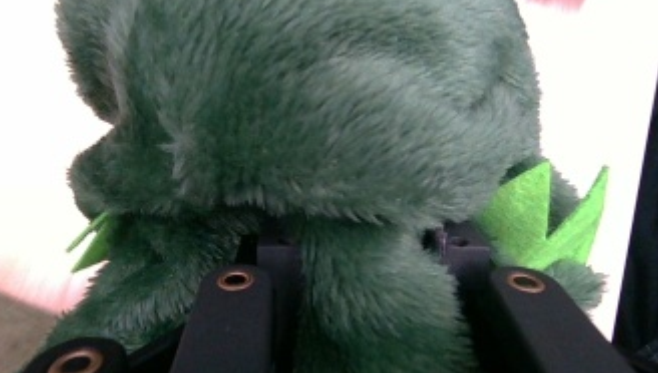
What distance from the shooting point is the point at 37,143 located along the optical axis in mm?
330

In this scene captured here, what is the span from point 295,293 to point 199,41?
48 mm

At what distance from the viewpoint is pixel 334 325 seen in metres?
0.07

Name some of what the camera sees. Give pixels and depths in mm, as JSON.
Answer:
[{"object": "light green felt spikes", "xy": [526, 221], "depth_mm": 95}]

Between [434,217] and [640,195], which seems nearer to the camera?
[434,217]

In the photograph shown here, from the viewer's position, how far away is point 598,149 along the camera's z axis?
12.68 inches

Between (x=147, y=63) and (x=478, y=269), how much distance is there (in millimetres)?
71

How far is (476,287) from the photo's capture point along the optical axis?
0.08 meters

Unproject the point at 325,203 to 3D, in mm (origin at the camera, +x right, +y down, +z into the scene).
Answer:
(-1, 3, 76)

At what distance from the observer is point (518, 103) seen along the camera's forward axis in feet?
0.28

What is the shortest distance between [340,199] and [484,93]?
33mm

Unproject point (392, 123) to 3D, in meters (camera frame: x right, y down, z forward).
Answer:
(0.010, -0.010, 0.071)

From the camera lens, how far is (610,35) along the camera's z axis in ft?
1.12

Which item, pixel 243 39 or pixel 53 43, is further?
pixel 53 43

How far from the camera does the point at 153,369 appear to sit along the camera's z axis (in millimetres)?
67

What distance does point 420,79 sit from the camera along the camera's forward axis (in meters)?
0.07

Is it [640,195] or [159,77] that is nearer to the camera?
[159,77]
